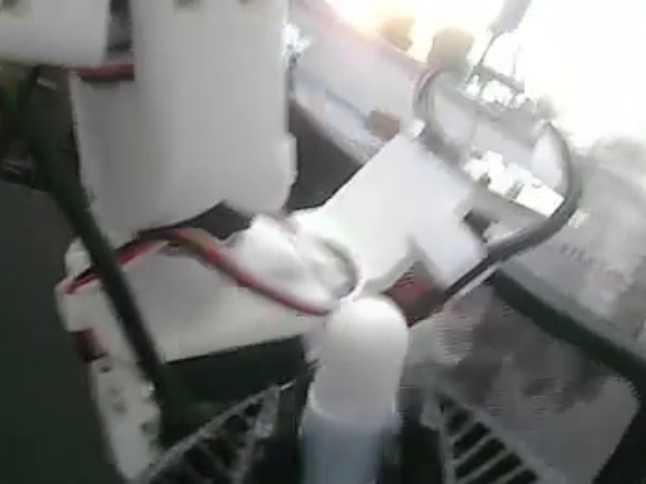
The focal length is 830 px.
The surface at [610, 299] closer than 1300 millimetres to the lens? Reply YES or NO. YES
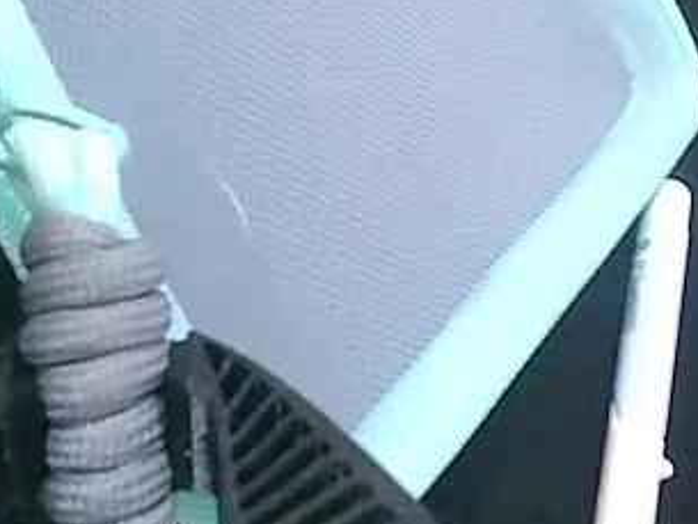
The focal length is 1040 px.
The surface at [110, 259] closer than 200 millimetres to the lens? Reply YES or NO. YES
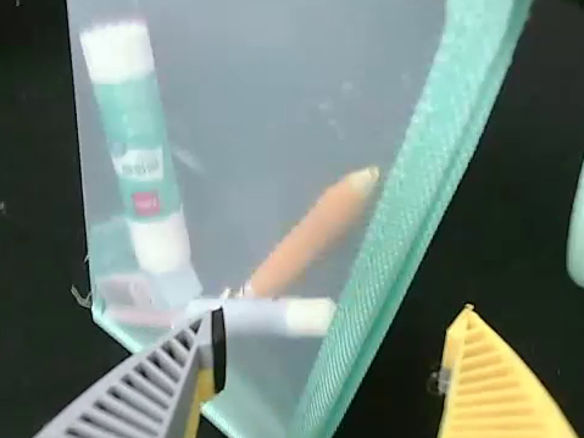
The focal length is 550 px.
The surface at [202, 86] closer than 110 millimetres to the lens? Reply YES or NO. NO
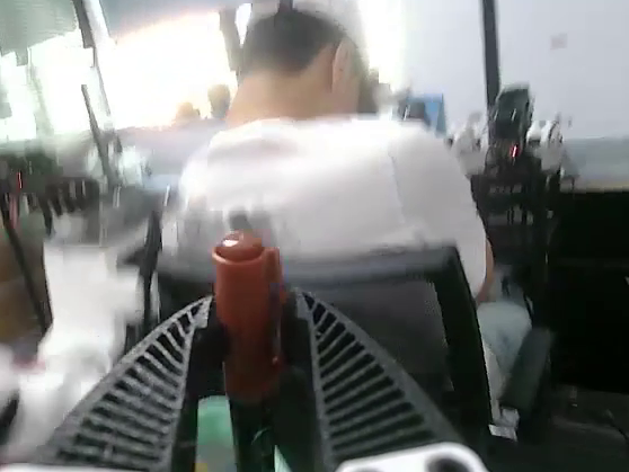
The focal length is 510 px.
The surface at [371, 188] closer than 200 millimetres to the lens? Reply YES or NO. NO
